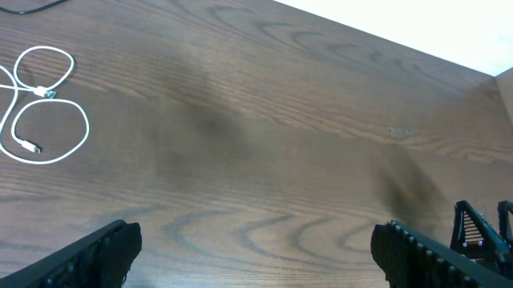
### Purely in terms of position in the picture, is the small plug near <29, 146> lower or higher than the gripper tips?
The small plug near <29, 146> is higher in the picture.

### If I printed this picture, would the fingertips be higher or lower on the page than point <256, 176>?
The fingertips are lower in the picture.

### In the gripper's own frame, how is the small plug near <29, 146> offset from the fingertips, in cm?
Using the gripper's own axes, the move from the fingertips to the small plug near <29, 146> is 32.7 cm to the left, 9.3 cm down and 25.7 cm forward.

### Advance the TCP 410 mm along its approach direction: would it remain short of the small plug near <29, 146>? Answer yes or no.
No.

